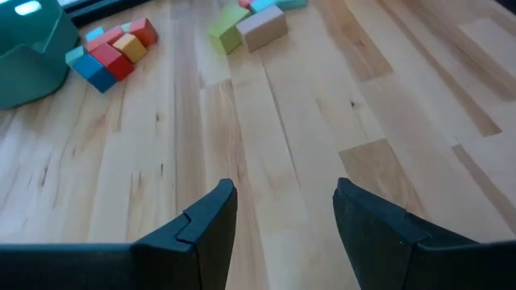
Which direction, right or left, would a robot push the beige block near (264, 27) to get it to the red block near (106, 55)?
left
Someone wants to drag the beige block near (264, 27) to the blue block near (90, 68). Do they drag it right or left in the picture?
left
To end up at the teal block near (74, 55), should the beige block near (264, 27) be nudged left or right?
left
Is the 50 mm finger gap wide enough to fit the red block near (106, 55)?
yep
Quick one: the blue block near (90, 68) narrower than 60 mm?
yep
